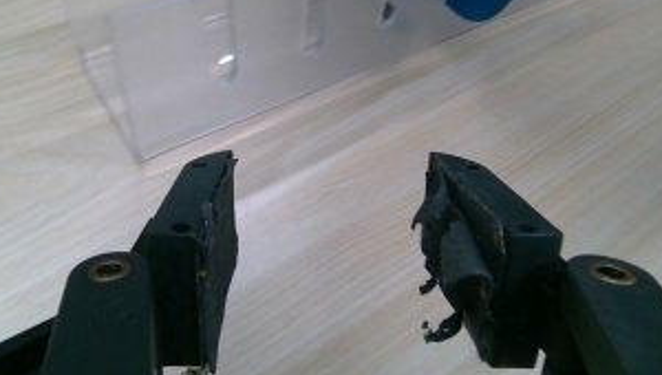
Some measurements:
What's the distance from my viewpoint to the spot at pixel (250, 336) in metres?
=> approximately 0.147 meters
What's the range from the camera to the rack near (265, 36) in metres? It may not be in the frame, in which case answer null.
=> approximately 0.161 meters
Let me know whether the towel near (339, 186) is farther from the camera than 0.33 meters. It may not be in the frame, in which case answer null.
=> null
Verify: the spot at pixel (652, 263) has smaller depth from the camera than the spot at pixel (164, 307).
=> no
